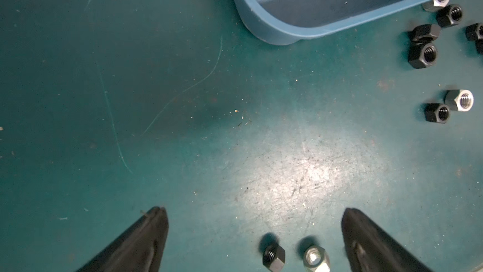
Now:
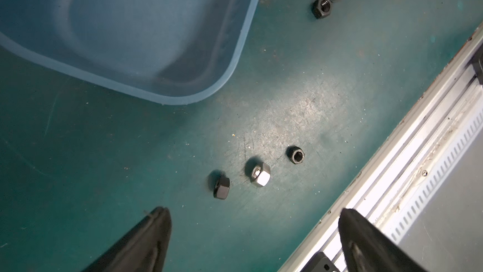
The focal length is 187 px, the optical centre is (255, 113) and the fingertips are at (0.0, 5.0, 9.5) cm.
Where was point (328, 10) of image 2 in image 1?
[445, 119]
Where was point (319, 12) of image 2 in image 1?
[435, 117]
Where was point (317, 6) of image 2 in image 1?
[434, 110]
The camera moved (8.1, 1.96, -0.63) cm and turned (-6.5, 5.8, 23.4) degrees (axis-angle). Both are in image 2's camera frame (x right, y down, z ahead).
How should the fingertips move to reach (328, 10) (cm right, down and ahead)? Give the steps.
Match in image 1: (445, 119)
Lens distortion: small
Corrected for the turn = (445, 119) rotated by (6.5, -5.8, -23.4) degrees = (398, 31)
Disparity in x = 398 − 328 = 70 px
Pixels from centre = 398 − 255 = 143 px
Depth = (focal length × move right − pixels from centre × move ahead) ÷ disparity = (187 × 8.1 − 143 × (-0.63)) ÷ 70 = (1514.7 − (-90.09)) ÷ 70 = 1604.79 ÷ 70 = 22.9 cm
Right of the camera ≈ 9.0 cm
Down from the camera ≈ -11.7 cm
From the fingertips = (right, down, depth) − fingertips = (9.0, -11.7, 22.9) − (0.0, 5.0, 9.5) = (9.0, -16.7, 13.4) cm
Would the fingertips close on that exact spot? no
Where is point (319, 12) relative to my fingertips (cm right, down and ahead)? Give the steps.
Match in image 1: (435, 117)
Lens distortion: small
Corrected for the turn = (435, 117) rotated by (6.5, -5.8, -23.4) degrees = (390, 33)
Disparity in x = 390 − 319 = 71 px
Pixels from centre = 390 − 255 = 135 px
Depth = (focal length × move right − pixels from centre × move ahead) ÷ disparity = (187 × 8.1 − 135 × (-0.63)) ÷ 71 = (1514.7 − (-85.05)) ÷ 71 = 1599.75 ÷ 71 = 22.5 cm
Right of the camera ≈ 7.8 cm
Down from the camera ≈ -11.3 cm
From the fingertips = (right, down, depth) − fingertips = (7.8, -11.3, 22.5) − (0.0, 5.0, 9.5) = (7.8, -16.3, 13.0) cm
Would the fingertips close on that exact spot? no
